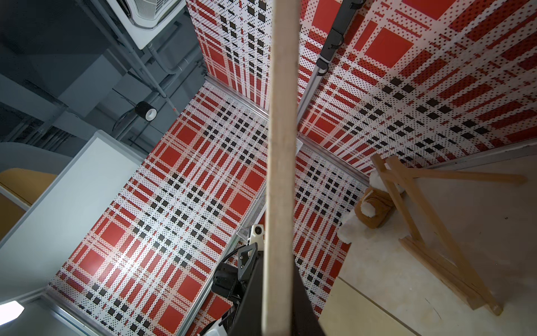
**How much should the end effector move right or left, up or down, and forward or back to get to the wooden strip near (278,258), in metres?**
0.002 m to the right, 0.035 m up and 0.021 m back to reach the wooden strip near (278,258).

